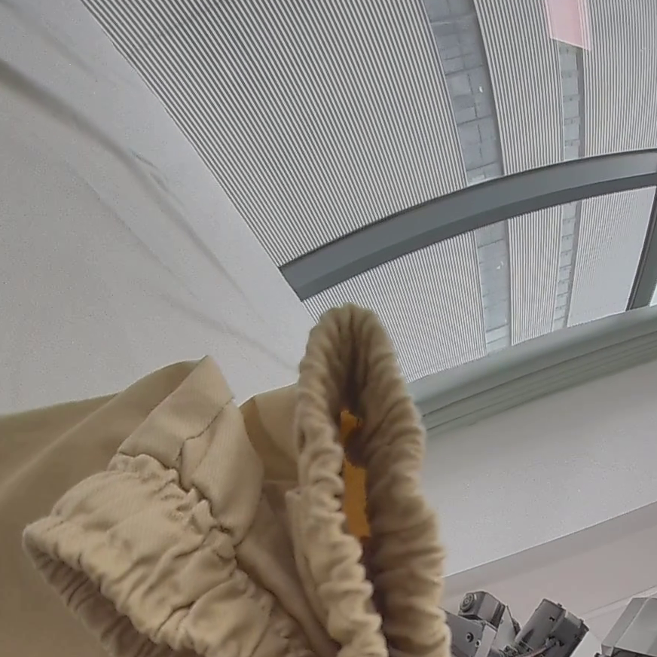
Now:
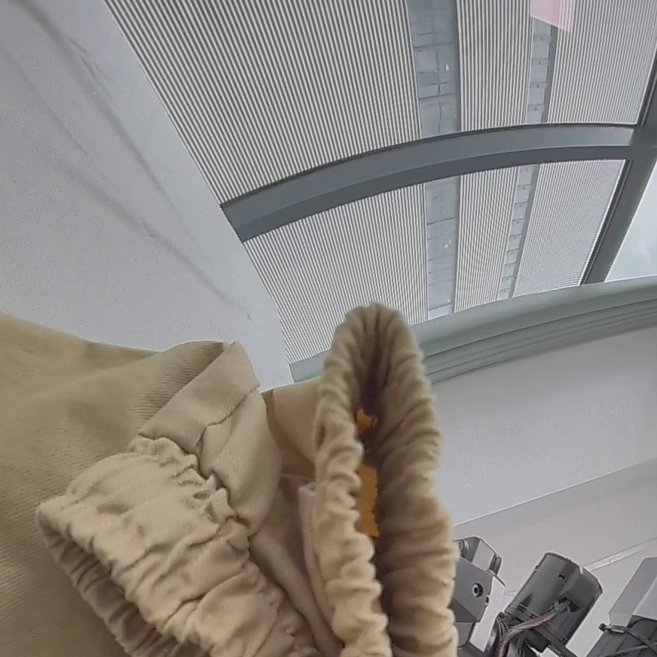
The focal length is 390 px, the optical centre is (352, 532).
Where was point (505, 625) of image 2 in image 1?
[507, 656]
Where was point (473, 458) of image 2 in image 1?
[531, 486]
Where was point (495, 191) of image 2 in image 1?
[542, 226]
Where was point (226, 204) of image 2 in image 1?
[284, 266]
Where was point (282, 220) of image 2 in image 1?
[342, 276]
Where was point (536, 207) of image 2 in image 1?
[582, 237]
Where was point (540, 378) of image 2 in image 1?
[596, 404]
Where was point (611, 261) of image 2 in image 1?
[654, 285]
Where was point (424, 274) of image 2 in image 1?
[480, 313]
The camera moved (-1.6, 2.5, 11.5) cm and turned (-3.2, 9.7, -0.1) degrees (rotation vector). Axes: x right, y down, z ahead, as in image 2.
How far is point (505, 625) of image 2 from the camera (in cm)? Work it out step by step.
In image 1: (507, 656)
Lens distortion: too large to triangulate
Depth by eye ~ 26.1 cm
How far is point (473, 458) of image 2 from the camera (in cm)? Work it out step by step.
In image 1: (531, 486)
Lens distortion: too large to triangulate
Depth by eye ~ 187.8 cm
